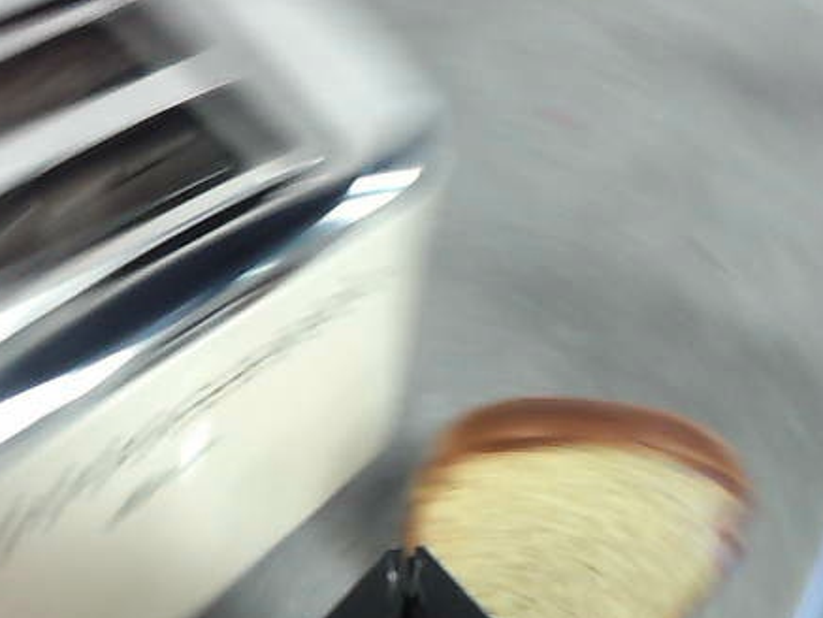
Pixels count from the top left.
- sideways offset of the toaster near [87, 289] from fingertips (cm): 7.9 left
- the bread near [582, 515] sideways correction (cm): 5.6 right
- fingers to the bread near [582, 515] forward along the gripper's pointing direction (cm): 12.8
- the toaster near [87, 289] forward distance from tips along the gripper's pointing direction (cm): 9.5
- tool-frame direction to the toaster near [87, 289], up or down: up
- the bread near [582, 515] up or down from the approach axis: down
